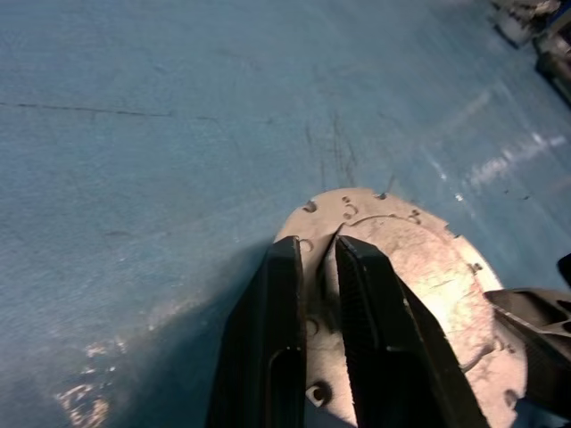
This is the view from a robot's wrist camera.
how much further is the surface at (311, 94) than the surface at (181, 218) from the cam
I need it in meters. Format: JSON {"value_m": 0.105}
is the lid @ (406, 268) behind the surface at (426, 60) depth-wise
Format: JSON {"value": false}
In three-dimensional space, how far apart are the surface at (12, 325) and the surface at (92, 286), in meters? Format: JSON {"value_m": 0.023}
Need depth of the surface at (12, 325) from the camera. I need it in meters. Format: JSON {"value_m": 0.100}
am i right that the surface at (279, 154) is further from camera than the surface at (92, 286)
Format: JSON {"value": true}
